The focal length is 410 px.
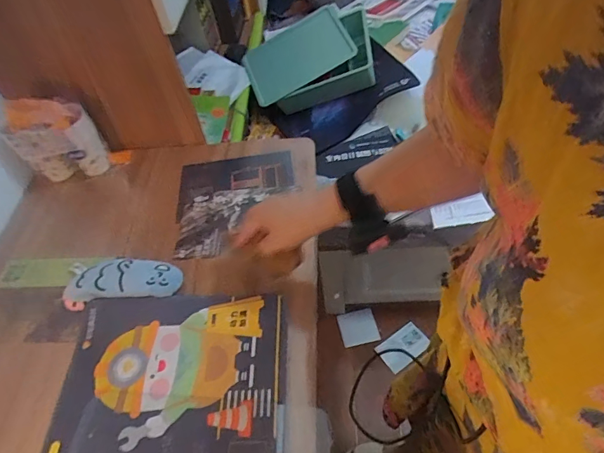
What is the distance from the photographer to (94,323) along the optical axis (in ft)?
1.892

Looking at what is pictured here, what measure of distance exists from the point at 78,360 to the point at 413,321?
1.043 m

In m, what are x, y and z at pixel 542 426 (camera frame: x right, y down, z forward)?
(0.160, 0.133, 0.269)

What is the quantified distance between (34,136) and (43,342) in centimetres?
32.7

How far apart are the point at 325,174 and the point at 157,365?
2.136 ft

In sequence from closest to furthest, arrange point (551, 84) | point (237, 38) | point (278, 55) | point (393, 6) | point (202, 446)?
point (551, 84)
point (202, 446)
point (278, 55)
point (393, 6)
point (237, 38)

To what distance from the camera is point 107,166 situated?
0.780m

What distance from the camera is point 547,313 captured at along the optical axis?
0.760 ft

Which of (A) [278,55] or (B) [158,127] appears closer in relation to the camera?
(B) [158,127]

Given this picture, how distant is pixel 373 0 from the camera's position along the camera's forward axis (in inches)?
60.12

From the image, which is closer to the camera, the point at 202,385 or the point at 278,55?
the point at 202,385

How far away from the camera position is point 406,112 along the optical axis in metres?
1.106

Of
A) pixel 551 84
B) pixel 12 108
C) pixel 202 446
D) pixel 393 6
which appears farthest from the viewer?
pixel 393 6

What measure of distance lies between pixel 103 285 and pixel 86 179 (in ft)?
0.973

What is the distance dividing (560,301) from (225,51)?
1.368 meters

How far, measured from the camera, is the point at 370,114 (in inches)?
43.72

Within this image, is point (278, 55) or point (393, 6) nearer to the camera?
point (278, 55)

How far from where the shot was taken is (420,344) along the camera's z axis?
1266mm

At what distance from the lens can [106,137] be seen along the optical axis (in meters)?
0.823

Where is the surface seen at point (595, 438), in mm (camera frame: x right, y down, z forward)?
(161, 116, 220)

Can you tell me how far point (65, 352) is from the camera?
22.13 inches

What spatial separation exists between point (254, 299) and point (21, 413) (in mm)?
320

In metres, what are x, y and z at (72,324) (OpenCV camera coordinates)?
(-0.323, 0.138, 0.581)
